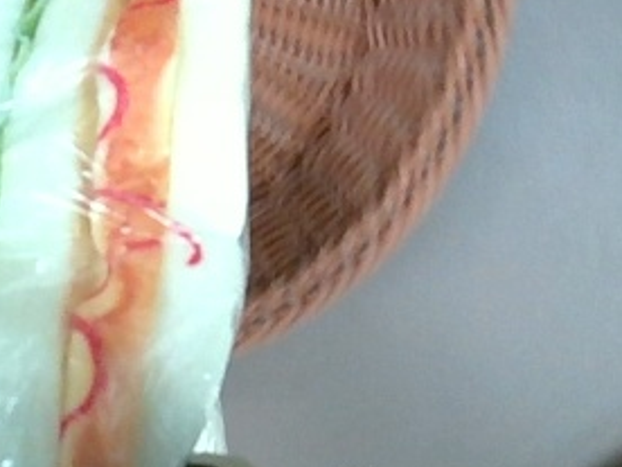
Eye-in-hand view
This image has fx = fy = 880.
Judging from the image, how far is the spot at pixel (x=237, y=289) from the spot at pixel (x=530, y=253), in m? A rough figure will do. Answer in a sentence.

The direct distance between the spot at pixel (x=237, y=289) and the spot at pixel (x=530, y=253) works out to 0.27 meters.

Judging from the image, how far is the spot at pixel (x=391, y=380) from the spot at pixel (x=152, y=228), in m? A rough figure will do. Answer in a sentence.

The direct distance between the spot at pixel (x=391, y=380) and the spot at pixel (x=152, y=228) works out to 0.28 meters.

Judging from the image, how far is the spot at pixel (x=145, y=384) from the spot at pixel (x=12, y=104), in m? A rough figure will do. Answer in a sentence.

The direct distance between the spot at pixel (x=145, y=384) and the spot at pixel (x=12, y=104) works out to 0.05 meters.

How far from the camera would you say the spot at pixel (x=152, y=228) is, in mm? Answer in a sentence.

The spot at pixel (x=152, y=228) has a depth from the camera of 120 millimeters.

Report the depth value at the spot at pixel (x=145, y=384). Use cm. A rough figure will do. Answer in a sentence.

The camera is separated from the spot at pixel (x=145, y=384) by 11 centimeters.

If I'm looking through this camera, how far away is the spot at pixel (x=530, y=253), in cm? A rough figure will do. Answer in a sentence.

From the viewpoint of this photo, the spot at pixel (x=530, y=253) is 38 centimeters away.

